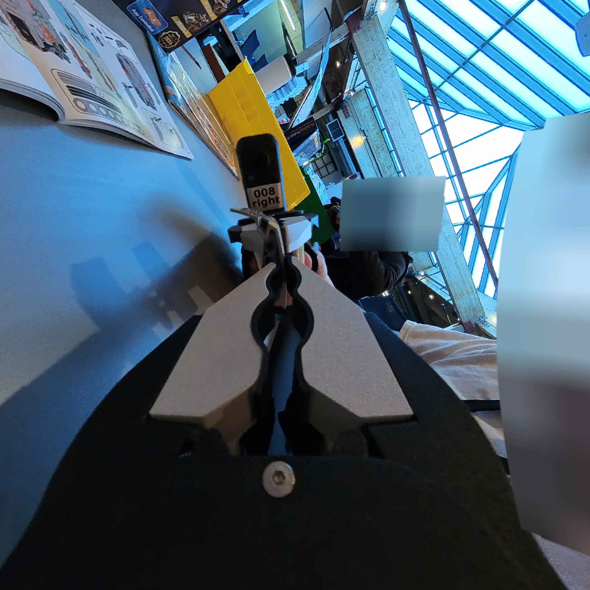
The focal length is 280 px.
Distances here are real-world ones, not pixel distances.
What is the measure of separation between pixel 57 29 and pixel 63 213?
0.454ft

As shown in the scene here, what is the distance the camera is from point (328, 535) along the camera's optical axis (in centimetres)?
4.5

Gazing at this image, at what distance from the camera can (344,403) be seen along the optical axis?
68 mm

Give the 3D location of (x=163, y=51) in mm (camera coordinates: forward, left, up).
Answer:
(371, 184, 342)

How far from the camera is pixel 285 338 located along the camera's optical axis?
1.047ft

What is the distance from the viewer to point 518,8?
4.493m

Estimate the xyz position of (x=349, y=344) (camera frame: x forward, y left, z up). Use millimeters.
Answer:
(84, -16, -15)

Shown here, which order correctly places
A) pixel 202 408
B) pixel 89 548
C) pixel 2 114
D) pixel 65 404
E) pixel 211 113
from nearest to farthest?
1. pixel 89 548
2. pixel 202 408
3. pixel 65 404
4. pixel 2 114
5. pixel 211 113

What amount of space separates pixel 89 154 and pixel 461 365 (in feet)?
1.442

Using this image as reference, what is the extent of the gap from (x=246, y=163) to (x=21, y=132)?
0.191 meters

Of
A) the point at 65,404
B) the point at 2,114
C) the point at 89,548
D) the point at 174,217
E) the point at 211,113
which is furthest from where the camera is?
the point at 211,113

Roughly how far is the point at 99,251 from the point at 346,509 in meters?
0.154

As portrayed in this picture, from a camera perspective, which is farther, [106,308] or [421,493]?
[106,308]

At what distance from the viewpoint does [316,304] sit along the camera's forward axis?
0.329 ft

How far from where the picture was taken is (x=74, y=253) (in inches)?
4.95

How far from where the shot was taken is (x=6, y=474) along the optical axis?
3.09 inches

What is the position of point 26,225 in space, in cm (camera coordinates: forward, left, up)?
(11.0, 11.1, 2.9)

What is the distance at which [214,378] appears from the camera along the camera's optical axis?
0.073 metres

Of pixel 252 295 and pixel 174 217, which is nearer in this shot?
pixel 252 295

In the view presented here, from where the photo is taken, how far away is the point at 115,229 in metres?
0.156

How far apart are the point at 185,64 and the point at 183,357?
62.9cm

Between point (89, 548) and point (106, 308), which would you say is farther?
point (106, 308)

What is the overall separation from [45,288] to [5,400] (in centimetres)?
4.4
